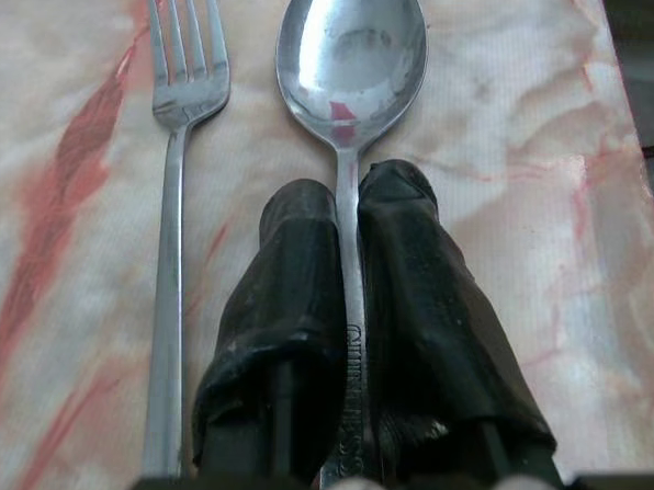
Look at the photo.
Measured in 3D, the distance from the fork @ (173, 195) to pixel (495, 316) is 3 in.
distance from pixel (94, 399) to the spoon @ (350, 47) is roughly 4 in
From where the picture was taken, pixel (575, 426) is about 3 in away.
